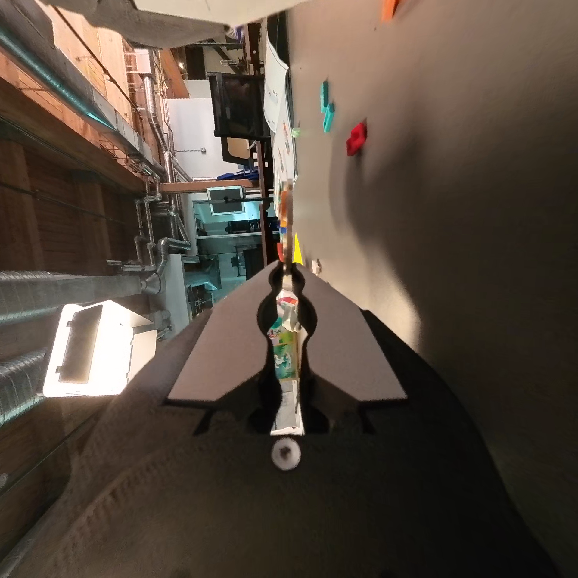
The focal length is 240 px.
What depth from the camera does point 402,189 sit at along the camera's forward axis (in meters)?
0.092

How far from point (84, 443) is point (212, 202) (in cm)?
337.8

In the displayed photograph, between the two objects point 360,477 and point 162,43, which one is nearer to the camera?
point 360,477

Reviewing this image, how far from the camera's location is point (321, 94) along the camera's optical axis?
0.172 m

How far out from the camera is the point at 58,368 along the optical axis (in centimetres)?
52.6

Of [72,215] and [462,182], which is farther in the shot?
[72,215]

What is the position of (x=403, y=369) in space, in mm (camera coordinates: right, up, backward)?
(34, -24, -73)

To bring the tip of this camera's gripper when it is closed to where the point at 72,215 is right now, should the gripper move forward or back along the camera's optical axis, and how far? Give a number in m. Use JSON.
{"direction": "forward", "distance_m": 3.451}

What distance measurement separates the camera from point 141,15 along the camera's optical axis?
0.347ft

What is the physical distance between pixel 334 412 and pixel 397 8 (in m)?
0.138

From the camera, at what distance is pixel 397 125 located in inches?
3.60

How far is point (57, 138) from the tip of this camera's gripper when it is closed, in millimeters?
4147

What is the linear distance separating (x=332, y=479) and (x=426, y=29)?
12.2cm

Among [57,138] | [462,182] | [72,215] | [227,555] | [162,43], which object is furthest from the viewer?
[72,215]

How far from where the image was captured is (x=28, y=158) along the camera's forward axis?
2988mm

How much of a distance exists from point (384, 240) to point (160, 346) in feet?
18.446

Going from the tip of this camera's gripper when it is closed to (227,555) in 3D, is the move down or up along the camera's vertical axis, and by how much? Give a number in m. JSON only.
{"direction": "down", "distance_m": 0.057}

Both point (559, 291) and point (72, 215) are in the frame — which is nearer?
point (559, 291)

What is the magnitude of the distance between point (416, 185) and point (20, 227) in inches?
153.12

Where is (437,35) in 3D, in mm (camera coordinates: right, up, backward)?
(42, 72, -69)

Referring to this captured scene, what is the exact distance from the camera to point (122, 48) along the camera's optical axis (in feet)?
15.703

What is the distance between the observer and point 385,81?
9.7 centimetres

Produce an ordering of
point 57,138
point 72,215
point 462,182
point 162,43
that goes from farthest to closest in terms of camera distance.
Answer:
point 72,215
point 57,138
point 162,43
point 462,182

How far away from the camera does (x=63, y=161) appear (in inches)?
131.95

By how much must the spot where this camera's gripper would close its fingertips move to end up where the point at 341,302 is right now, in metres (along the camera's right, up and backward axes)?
(0.022, -0.021, 0.051)

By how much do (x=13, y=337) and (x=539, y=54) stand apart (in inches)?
157.13

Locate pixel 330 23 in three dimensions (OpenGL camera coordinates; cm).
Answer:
(2.6, 16.4, -15.0)
